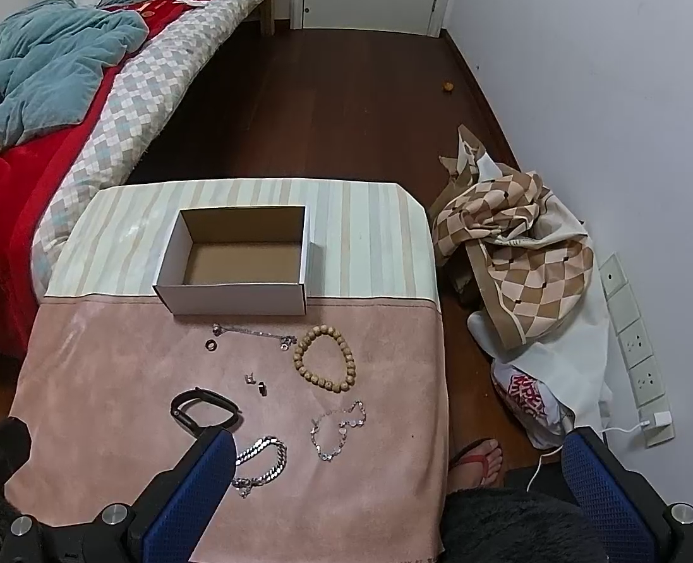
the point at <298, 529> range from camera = 0.335m
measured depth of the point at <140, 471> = 0.356m
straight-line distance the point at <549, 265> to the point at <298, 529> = 0.747m
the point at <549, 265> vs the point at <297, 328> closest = The point at <297, 328>
